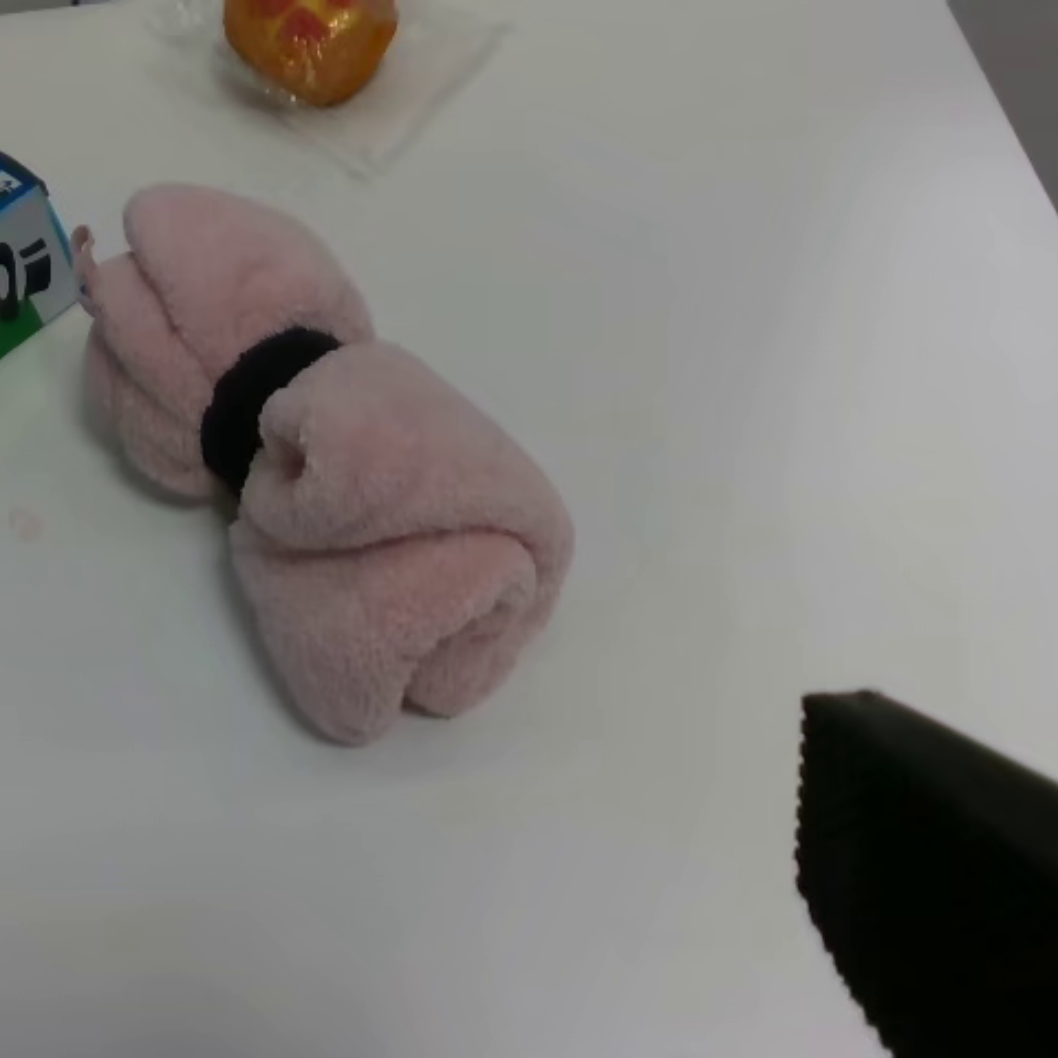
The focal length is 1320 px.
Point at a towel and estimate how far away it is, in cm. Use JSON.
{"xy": [402, 538], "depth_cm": 35.6}
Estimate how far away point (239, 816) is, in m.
0.382
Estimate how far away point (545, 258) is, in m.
0.521
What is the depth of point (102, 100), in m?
0.558
